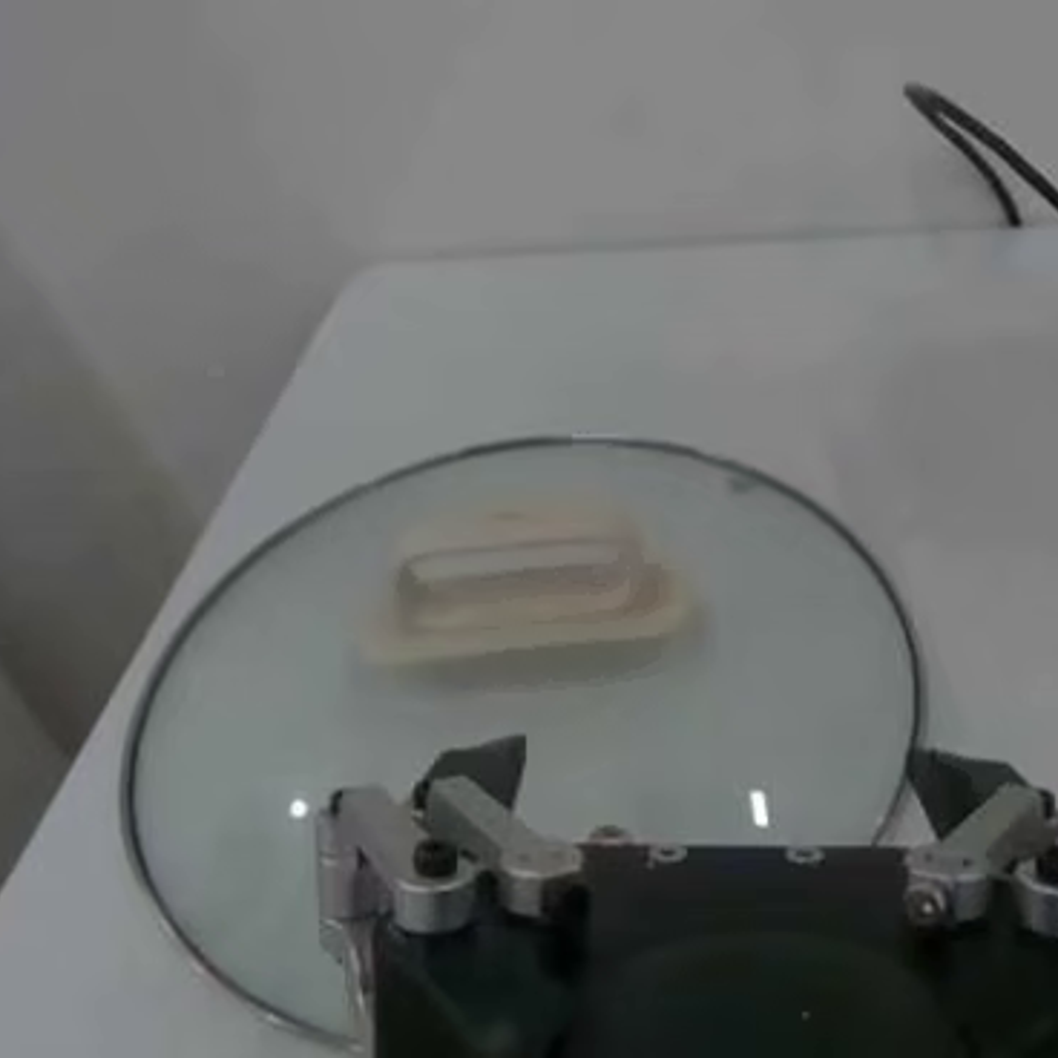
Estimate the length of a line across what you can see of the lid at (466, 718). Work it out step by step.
True size ≈ 28.1 cm
Opposite edges: (130, 845), (873, 566)
Apparent size = √((873 − 130)² + (845 − 566)²) = 794 px
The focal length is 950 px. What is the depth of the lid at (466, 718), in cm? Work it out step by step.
Distance from the camera = focal length × true size ÷ apparent size = 950 × 28.1 ÷ 794 = 33.6 cm
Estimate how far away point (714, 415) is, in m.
0.484
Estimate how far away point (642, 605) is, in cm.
33.0
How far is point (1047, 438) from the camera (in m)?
0.455
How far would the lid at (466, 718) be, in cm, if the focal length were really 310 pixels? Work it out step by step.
Distance from the camera = focal length × true size ÷ apparent size = 310 × 28.1 ÷ 794 = 11.0 cm
